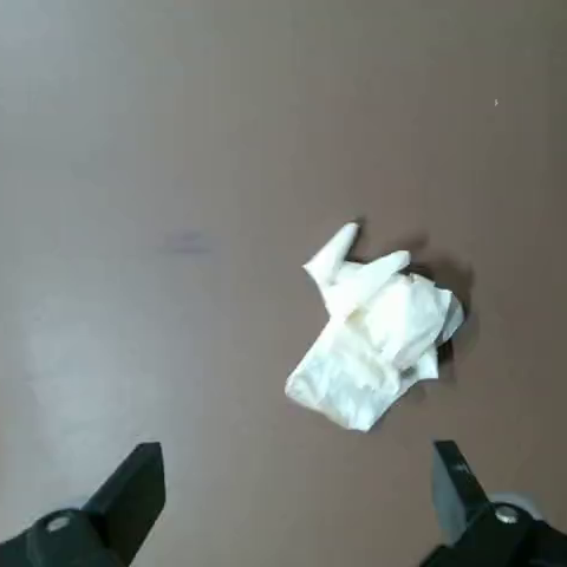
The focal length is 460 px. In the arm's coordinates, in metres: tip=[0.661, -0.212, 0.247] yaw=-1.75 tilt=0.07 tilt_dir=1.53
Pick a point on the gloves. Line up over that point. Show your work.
Gloves: at (375, 325)
Where the gripper would land: (335, 317)
Offset right in the picture ~ 0.033 m
Offset up in the picture ~ -0.004 m
Picture right, in the arm's axes = (cos(yaw), sin(yaw)) = (cos(-1.75), sin(-1.75)) = (-0.178, -0.984)
Picture up, in the arm's axes = (-sin(yaw), cos(yaw)) = (0.984, -0.178)
Move = offset right * picture right + offset up * picture up = 0.033 * (-0.178, -0.984) + (-0.004) * (0.984, -0.178) = (-0.010, -0.032) m
Target = tip + move = (0.661, -0.212) + (-0.010, -0.032) = (0.651, -0.244) m
Length of the move = sqrt((-0.010)**2 + (-0.032)**2) = 0.034 m
Lined up before the move (within 0.02 m)? 0.034 >= 0.02, so no
